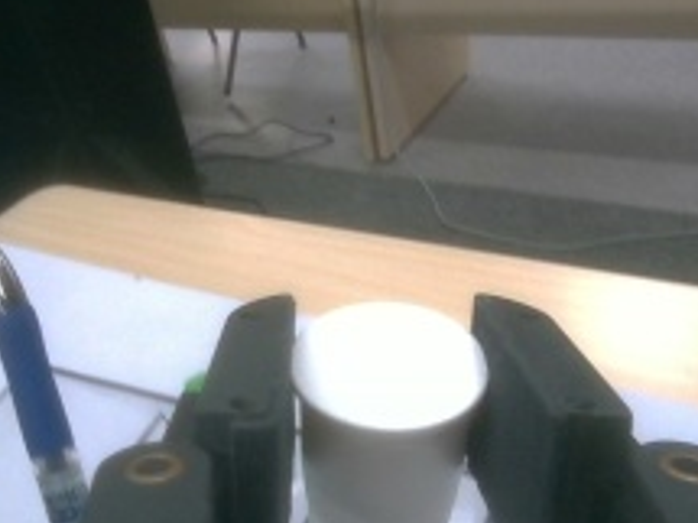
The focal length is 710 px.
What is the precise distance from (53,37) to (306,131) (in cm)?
91.5

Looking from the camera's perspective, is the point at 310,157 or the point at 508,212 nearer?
the point at 508,212

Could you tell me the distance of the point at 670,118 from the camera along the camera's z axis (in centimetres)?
181.0

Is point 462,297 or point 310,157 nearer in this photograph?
point 462,297

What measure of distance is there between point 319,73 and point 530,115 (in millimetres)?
772

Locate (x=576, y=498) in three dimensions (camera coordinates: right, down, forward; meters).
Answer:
(0.024, 0.025, 0.073)

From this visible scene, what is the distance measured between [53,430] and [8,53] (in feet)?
3.848

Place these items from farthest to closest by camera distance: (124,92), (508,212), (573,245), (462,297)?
(508,212), (573,245), (124,92), (462,297)

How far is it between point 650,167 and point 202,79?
1522mm

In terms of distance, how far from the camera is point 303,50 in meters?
2.566

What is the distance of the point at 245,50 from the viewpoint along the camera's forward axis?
8.722 ft

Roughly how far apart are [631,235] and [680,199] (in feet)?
0.555

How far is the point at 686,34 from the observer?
1381 millimetres

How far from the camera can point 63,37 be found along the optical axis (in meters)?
1.216

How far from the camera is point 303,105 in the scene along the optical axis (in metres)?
2.184

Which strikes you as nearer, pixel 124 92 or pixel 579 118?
pixel 124 92

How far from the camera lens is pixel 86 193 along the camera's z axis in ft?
1.756

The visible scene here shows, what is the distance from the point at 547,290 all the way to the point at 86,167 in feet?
3.766

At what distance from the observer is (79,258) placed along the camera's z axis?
460 mm

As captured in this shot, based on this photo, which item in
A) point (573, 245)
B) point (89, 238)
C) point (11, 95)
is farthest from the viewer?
point (573, 245)

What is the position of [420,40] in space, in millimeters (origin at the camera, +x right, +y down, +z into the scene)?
(180, -561, 1848)

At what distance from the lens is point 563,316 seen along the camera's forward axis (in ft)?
1.147

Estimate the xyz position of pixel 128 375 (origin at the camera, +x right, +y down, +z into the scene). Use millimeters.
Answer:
(-106, 54, 331)
